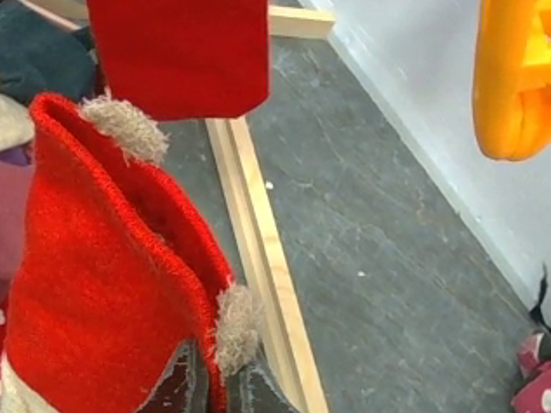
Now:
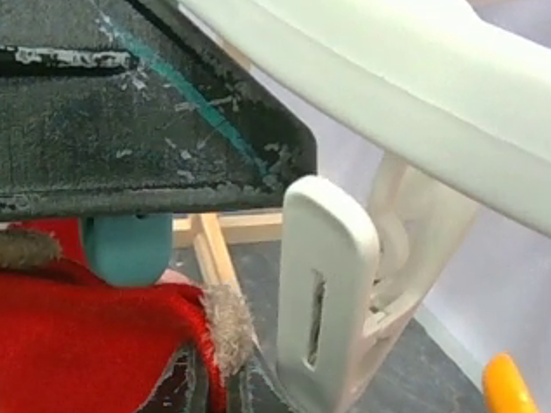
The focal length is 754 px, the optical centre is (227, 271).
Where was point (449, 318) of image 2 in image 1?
[424, 129]
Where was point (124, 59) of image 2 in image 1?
out of view
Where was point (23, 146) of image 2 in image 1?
out of view
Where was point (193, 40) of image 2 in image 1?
out of view
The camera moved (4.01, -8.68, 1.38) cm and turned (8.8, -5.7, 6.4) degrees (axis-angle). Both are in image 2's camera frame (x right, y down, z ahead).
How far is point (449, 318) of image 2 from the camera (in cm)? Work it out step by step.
Same point in image 1: (424, 129)
Lens distortion: small
Corrected for the turn = (424, 129) rotated by (-8.8, 5.7, -6.4) degrees = (491, 218)
Parallax in y = 218 - 318 = -100 px
Pixels from centre = 218 - 271 = -53 px
Depth = (focal length * move down - pixels from centre * move ahead) / parallax = (754 * (-8.68) - (-53) * 1.38) / (-100) = (-6544.72 - (-73.14)) / (-100) = -6471.58 / (-100) = 64.7 cm
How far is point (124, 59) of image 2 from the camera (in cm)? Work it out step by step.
Same point in image 1: out of view, so can't triangulate
Depth ~ 11.5 cm
